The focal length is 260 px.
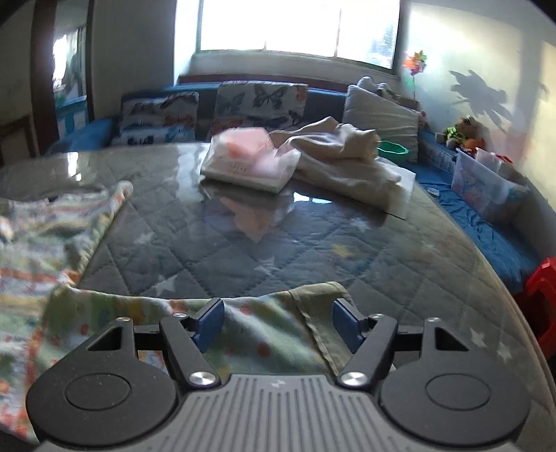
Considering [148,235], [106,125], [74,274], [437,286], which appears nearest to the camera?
[74,274]

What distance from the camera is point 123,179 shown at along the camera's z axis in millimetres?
348

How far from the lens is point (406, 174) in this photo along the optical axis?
433 millimetres

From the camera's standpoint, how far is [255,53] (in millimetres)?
1980

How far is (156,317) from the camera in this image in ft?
0.533

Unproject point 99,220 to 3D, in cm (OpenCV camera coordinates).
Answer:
(-19.5, -2.2, 23.6)

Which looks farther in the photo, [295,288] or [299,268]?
[299,268]

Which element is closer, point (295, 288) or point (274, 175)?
point (295, 288)

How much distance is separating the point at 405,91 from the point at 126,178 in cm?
261.7

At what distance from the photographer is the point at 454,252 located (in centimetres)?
26.1

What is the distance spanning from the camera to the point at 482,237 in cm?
86.0

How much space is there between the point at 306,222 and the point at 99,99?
2.328 metres

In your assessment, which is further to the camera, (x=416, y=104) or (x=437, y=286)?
(x=416, y=104)

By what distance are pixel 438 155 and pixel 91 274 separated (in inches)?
72.08

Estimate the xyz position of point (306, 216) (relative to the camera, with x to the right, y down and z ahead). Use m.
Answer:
(0.033, -0.027, 0.293)

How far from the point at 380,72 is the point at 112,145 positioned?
8.327 ft

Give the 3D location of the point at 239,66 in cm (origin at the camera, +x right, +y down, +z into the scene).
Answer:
(-35.4, -164.2, 203.3)

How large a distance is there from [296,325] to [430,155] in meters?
1.800

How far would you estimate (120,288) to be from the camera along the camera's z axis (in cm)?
18.5

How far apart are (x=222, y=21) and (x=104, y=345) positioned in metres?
2.908

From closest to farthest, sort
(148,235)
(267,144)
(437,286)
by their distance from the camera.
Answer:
(437,286)
(148,235)
(267,144)

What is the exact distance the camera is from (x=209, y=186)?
33.8 centimetres

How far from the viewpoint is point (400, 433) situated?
36mm
